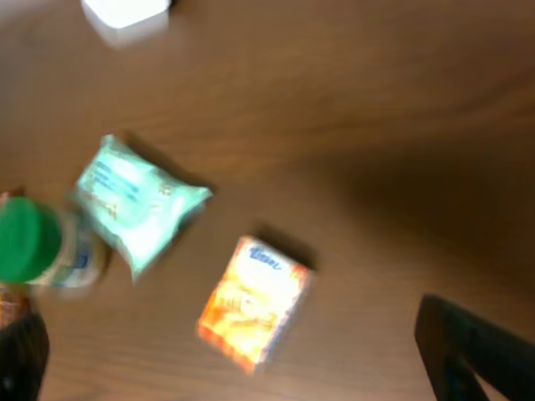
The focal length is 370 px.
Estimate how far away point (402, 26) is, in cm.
29.0
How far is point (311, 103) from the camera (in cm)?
30.1
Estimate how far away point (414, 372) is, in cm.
22.2
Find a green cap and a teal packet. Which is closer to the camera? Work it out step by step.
Green cap: pixel (19, 245), depth ≈ 27.0 cm
Teal packet: pixel (137, 202), depth ≈ 30.4 cm
Depths: 27.0 < 30.4
Closer: green cap
